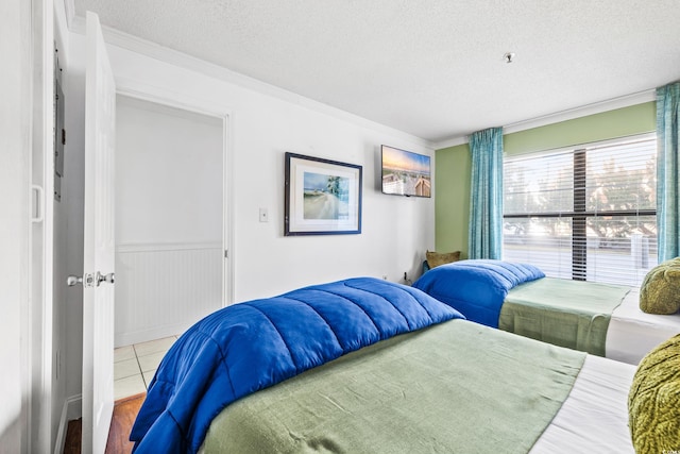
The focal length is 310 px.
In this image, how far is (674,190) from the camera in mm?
2562

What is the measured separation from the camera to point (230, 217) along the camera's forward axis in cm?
244

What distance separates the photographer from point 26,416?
0.89 m

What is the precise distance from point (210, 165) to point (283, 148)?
1.21m

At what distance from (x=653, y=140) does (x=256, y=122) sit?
3.58 metres

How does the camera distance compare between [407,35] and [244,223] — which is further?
[244,223]

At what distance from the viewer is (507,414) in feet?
2.76

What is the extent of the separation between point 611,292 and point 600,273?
1.05m

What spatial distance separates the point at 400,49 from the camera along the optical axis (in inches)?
82.3

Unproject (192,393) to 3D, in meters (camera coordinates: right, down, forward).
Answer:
(-0.44, 0.50, 0.92)

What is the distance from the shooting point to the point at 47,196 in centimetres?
106

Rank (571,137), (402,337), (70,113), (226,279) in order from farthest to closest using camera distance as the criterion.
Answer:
1. (571,137)
2. (226,279)
3. (70,113)
4. (402,337)

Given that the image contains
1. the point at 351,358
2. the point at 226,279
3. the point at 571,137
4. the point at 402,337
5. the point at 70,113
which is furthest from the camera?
the point at 571,137

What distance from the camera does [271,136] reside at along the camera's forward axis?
8.81 ft

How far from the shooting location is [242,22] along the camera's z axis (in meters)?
1.84

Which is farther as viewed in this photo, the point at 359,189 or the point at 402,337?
the point at 359,189

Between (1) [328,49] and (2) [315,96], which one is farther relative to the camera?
(2) [315,96]

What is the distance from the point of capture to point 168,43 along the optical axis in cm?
204

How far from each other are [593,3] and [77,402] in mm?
3736

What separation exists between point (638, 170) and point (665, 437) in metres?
3.39

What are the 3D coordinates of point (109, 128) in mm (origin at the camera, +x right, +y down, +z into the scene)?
(-1334, -573, 1772)

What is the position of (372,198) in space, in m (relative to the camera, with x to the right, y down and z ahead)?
(0.38, -0.34, 3.60)

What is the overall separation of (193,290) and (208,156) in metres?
1.50
